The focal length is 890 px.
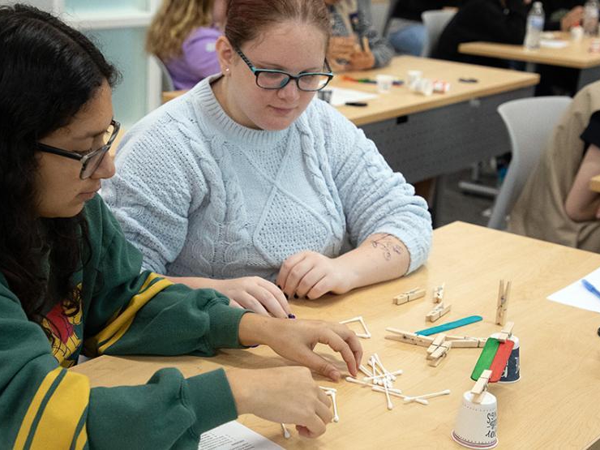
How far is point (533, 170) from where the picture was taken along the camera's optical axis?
10.0ft

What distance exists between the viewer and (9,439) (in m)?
1.08

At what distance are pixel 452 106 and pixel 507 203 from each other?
101 centimetres

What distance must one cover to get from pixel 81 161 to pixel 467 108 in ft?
10.1

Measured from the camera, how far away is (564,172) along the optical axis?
295 cm

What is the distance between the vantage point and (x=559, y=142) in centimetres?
295

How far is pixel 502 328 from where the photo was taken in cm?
166

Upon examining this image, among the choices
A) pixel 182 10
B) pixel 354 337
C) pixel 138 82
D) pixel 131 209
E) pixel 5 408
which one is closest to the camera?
pixel 5 408

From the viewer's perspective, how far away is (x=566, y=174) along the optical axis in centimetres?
295

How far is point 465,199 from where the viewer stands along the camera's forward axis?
529cm

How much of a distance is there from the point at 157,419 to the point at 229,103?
910 mm

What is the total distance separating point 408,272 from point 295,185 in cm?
31

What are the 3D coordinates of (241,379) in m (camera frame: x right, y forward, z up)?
(-0.08, 1.21, -0.21)

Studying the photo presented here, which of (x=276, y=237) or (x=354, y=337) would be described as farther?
(x=276, y=237)

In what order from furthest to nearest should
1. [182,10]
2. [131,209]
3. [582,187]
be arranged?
1. [182,10]
2. [582,187]
3. [131,209]

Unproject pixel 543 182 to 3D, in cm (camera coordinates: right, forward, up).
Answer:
(80, 297, 14)

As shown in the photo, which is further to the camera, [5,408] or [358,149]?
[358,149]

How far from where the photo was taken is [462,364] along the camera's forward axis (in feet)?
5.00

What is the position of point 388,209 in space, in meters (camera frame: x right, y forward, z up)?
(0.20, 2.01, 0.03)

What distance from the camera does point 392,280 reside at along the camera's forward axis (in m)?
1.90

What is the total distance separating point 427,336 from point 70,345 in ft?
2.04

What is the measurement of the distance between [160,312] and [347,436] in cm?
42

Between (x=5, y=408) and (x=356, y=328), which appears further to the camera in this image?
(x=356, y=328)
